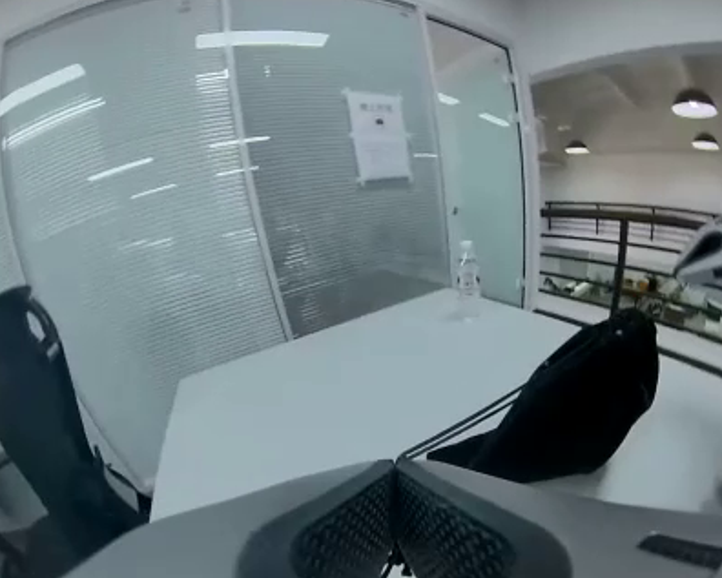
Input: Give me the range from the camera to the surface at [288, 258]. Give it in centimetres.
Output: 130 centimetres
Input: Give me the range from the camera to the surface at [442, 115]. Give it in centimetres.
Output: 159 centimetres
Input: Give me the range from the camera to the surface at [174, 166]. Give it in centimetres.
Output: 102 centimetres
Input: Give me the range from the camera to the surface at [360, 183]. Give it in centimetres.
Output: 139 centimetres
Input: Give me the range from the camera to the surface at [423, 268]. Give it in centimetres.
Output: 167 centimetres
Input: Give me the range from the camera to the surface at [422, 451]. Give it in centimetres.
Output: 35 centimetres
